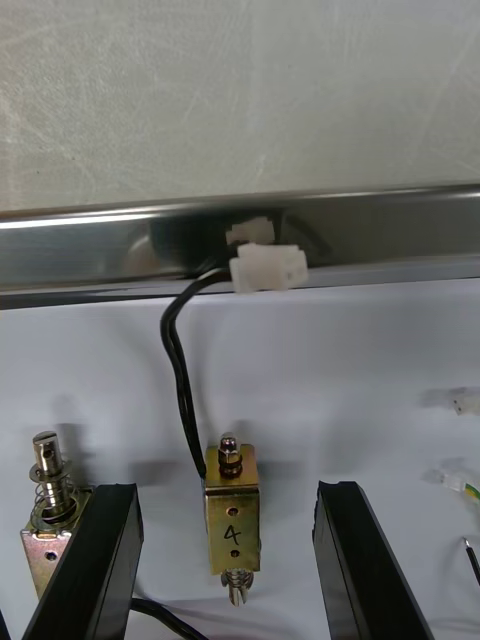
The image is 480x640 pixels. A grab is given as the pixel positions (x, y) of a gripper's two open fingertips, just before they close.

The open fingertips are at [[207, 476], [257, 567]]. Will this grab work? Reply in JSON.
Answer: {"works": false, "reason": "too_narrow"}

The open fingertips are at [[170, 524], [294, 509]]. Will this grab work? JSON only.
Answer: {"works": true}

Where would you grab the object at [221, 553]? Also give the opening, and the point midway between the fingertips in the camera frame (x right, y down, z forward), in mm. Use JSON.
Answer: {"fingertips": [[170, 534], [297, 514]], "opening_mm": 37, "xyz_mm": [1, 61, 111]}

